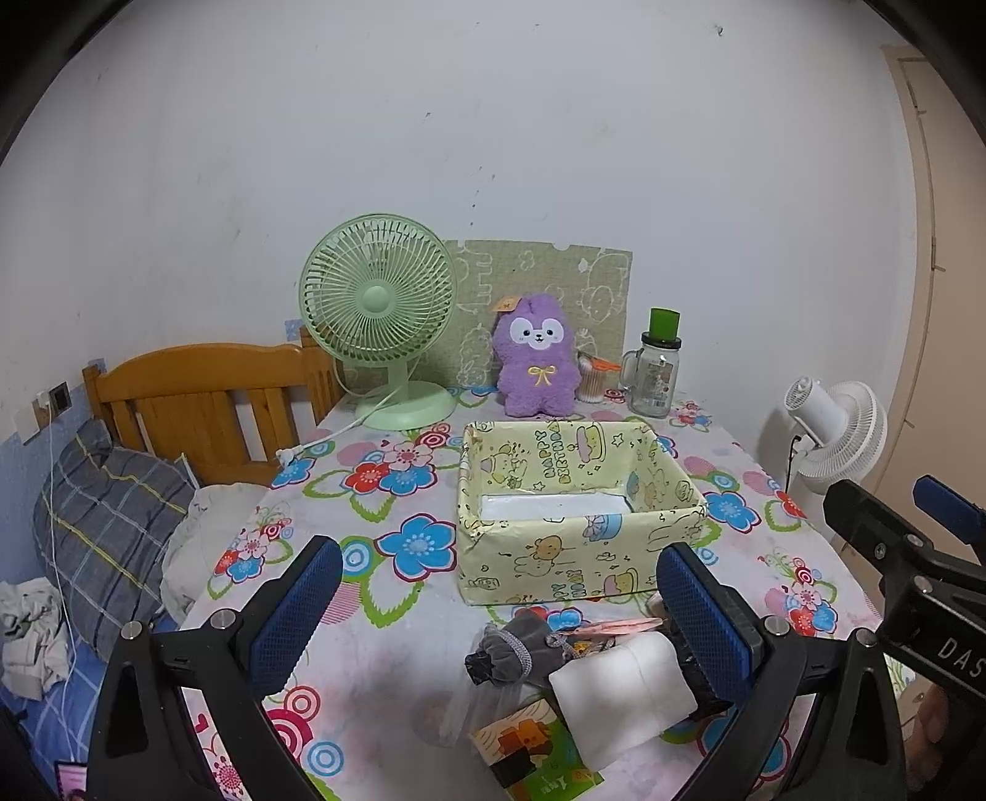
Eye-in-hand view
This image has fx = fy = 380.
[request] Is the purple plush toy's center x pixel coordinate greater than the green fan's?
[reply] yes
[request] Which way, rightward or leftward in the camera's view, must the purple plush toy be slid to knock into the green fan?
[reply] leftward
